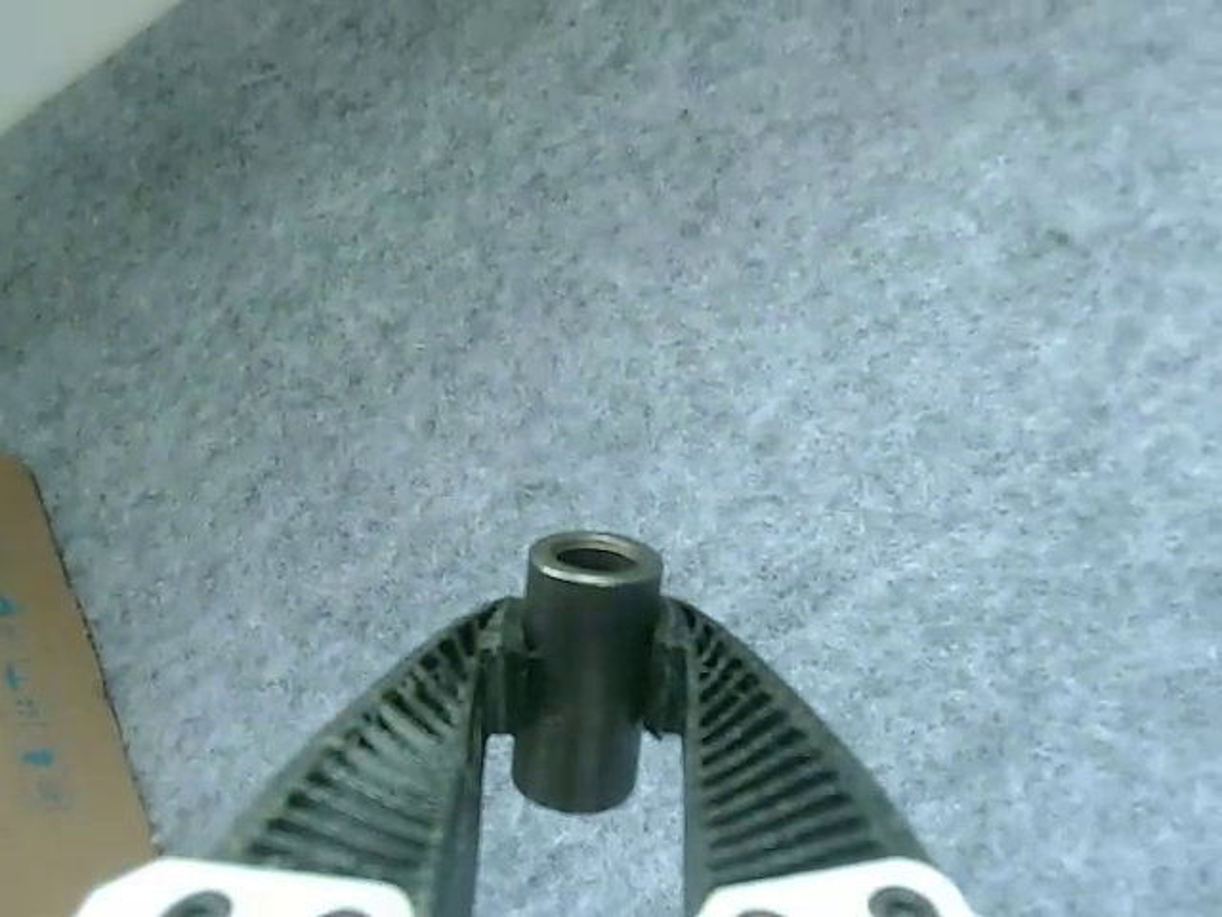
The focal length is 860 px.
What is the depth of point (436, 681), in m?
0.105
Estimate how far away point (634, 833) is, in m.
0.186
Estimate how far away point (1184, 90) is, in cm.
19.9
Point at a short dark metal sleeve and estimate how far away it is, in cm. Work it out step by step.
Pixel: (592, 602)
Opposite edges: (565, 811), (601, 533)
Apparent size = sqrt((601 - 565)^2 + (811 - 533)^2) = 280 px
Physical size: about 3.9 cm
Distance = focal length * physical size / apparent size = 860 * 3.9 / 280 = 12.0 cm
